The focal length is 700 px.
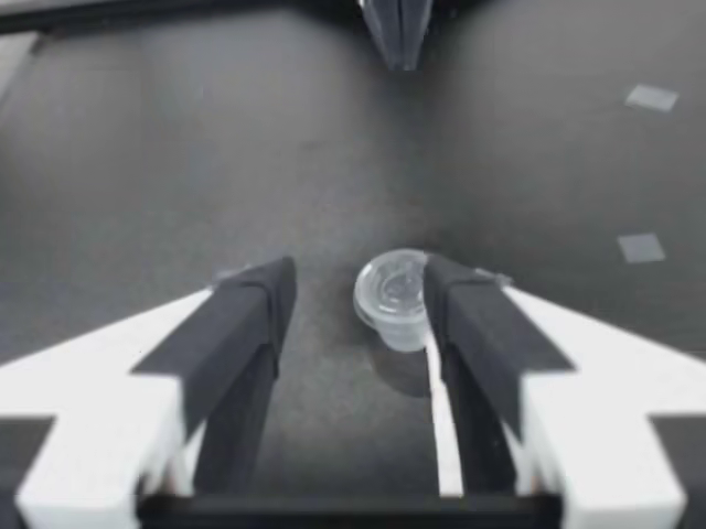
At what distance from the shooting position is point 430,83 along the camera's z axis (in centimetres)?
49.4

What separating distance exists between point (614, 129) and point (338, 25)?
24.8 centimetres

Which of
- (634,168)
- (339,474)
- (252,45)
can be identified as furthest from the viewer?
(252,45)

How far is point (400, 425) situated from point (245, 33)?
0.40 meters

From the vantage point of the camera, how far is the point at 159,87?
540 mm

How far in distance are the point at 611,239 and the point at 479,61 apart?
19.8cm

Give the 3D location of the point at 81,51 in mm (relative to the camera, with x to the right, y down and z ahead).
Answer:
(-231, -192, 602)

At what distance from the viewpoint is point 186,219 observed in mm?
425

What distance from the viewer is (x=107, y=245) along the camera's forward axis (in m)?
0.42

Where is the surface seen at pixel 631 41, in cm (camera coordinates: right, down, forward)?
(20.1, -16.7, 50.1)

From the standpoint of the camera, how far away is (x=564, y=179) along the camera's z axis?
407 millimetres

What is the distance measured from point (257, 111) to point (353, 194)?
122 mm

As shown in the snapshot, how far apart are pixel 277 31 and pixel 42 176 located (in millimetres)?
224

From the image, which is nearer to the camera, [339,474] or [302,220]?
[339,474]

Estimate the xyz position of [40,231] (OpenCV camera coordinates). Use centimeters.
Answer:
(-19.2, -2.6, 43.5)

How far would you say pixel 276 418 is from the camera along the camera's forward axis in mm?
320

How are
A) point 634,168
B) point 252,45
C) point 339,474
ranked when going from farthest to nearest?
point 252,45
point 634,168
point 339,474

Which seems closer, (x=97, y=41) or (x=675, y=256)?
(x=675, y=256)

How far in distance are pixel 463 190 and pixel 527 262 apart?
2.68 inches

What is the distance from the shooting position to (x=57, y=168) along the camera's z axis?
48.2 centimetres

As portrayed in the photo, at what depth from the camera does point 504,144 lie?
0.44 metres

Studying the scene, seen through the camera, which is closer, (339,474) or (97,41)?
(339,474)

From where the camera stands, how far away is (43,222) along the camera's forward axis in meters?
0.44
